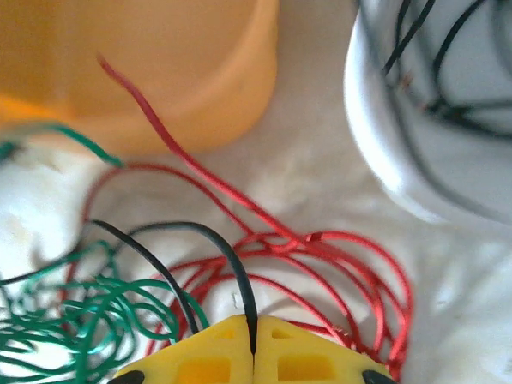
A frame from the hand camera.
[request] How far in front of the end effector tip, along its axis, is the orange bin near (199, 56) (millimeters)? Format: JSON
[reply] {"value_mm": 137}
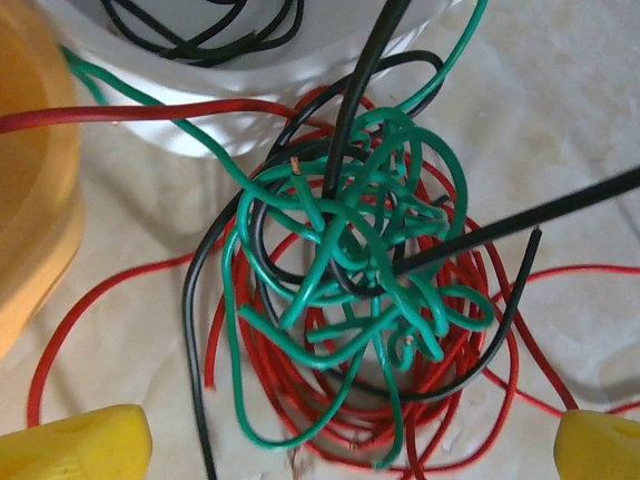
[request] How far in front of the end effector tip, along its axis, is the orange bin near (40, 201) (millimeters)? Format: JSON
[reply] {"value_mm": 20}
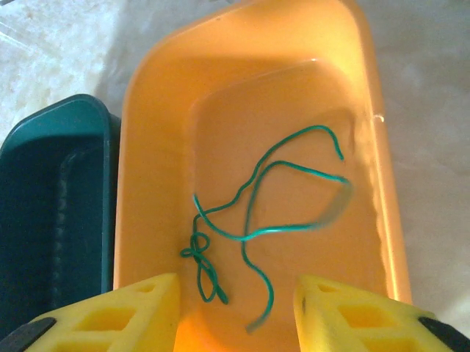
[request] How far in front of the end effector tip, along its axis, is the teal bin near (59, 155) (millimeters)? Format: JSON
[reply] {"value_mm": 225}
